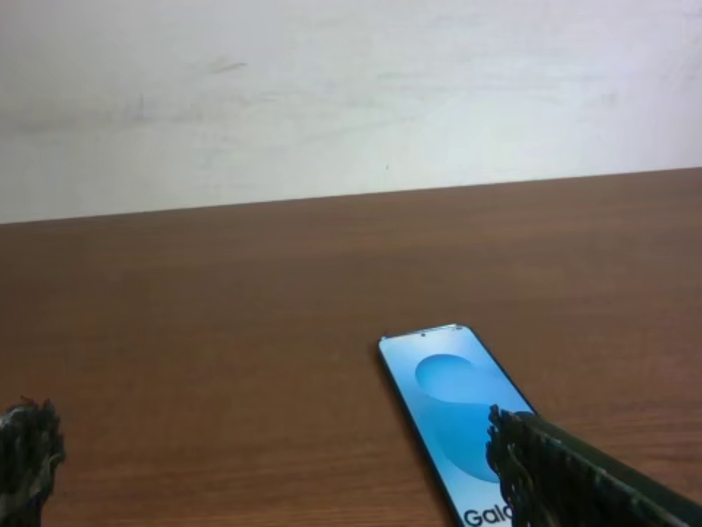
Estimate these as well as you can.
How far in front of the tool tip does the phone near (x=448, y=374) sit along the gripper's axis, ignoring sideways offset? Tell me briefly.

Roughly 18.8 cm.

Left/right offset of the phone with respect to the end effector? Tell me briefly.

About 11.2 cm to the right.

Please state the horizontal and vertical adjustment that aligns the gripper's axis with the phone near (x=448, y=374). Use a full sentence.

It's 11.2 cm to the right and 13.8 cm down in the gripper's frame.

